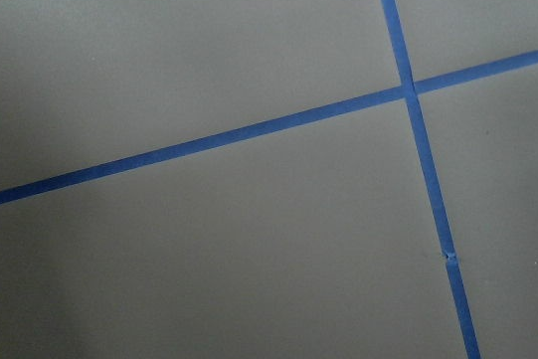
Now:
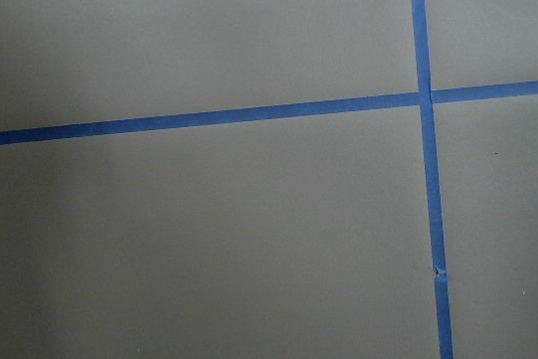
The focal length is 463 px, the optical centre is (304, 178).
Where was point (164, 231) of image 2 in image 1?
[180, 258]
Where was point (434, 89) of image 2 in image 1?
[416, 80]
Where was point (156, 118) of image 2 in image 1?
[154, 153]
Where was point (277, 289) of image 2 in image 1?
[296, 296]
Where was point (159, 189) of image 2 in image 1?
[168, 219]
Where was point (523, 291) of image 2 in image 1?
[534, 262]
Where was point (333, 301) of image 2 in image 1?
[351, 299]
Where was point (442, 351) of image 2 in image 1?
[463, 331]
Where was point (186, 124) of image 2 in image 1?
[183, 154]
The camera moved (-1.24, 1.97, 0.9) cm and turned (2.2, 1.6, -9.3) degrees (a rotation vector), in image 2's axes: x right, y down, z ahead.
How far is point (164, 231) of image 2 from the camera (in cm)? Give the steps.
Match in image 1: (180, 258)
Lens distortion: small
Without the rotation = (180, 258) rotated by (-2.2, -1.6, 9.3) degrees = (152, 255)
Disparity in y = 255 - 231 = 24 px
Pixels from centre = 255 - 178 = 77 px
Depth = (focal length * move down - pixels from centre * move ahead) / disparity = (463 * 1.97 - 77 * 0.9) / 24 = (912.11 - 69.3) / 24 = 842.81 / 24 = 35.1 cm
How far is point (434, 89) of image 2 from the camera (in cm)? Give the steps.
Match in image 1: (416, 80)
Lens distortion: small
Without the rotation = (416, 80) rotated by (-2.2, -1.6, 9.3) degrees = (414, 117)
Disparity in y = 117 - 89 = 28 px
Pixels from centre = 117 - 178 = -61 px
Depth = (focal length * move down - pixels from centre * move ahead) / disparity = (463 * 1.97 - (-61) * 0.9) / 28 = (912.11 - (-54.9)) / 28 = 967.01 / 28 = 34.5 cm
